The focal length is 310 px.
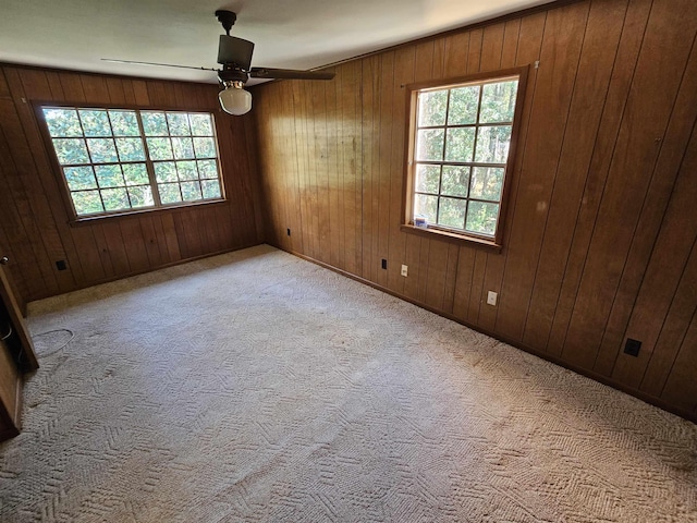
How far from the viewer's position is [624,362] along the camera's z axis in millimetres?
1983

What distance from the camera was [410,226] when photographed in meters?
2.96

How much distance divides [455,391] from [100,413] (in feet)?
7.35

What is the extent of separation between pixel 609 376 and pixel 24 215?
5.25 metres

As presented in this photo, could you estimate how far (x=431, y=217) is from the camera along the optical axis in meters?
2.84

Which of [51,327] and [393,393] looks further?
[51,327]

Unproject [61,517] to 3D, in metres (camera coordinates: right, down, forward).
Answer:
(-1.27, 1.13, 1.39)

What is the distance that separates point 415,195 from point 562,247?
1.26 meters

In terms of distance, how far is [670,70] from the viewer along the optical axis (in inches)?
61.2

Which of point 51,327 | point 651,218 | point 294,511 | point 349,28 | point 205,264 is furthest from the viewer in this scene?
point 205,264

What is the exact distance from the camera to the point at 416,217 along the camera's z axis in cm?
296

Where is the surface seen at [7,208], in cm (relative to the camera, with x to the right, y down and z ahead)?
(-334, -52, 306)

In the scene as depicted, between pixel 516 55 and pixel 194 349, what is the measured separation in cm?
314

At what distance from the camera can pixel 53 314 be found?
307 cm

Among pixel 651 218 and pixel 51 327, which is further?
pixel 51 327

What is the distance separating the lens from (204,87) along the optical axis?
4082 mm

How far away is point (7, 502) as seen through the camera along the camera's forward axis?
57.0 inches

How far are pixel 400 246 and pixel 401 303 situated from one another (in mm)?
577

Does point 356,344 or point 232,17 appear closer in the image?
point 232,17

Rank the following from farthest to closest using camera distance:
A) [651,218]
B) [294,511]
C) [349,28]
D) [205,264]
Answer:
[205,264] > [349,28] > [651,218] > [294,511]

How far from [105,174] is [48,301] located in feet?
4.91

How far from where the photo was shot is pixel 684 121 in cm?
155

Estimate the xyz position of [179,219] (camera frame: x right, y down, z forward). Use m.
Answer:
(-2.28, -0.56, 4.22)
